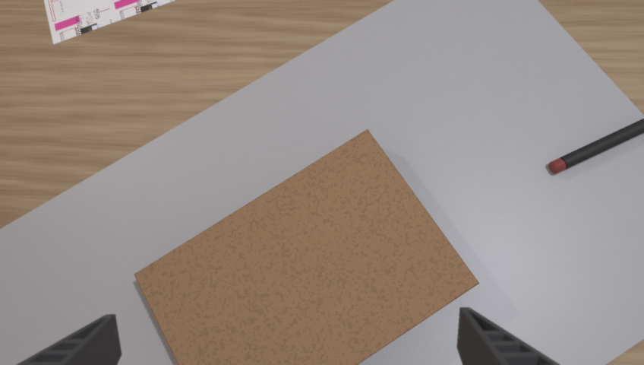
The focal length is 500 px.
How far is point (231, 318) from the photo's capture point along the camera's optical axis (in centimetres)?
31.5

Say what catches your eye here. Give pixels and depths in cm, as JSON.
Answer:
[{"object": "pen", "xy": [597, 147], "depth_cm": 34.3}, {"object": "box", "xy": [308, 270], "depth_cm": 32.0}]

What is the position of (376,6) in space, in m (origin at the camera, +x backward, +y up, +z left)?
(-0.404, 0.142, -0.044)

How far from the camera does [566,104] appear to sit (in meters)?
0.36

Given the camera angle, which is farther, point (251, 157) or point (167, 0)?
point (167, 0)

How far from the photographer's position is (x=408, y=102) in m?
0.38

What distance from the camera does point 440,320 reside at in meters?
0.33

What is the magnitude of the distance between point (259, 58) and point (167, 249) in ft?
0.54

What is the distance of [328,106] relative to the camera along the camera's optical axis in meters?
0.38

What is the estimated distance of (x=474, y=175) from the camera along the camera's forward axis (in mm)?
354

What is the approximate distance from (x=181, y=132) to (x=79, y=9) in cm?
15.5

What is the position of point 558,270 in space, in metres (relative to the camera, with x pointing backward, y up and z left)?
(-0.330, -0.058, -0.157)

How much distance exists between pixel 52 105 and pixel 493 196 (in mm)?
350

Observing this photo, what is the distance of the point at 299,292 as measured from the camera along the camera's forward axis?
0.32 meters

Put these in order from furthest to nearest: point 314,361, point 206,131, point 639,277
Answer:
point 206,131 > point 639,277 > point 314,361

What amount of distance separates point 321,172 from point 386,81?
9.6 cm

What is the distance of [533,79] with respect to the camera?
0.37 metres

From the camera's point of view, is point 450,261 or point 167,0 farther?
point 167,0
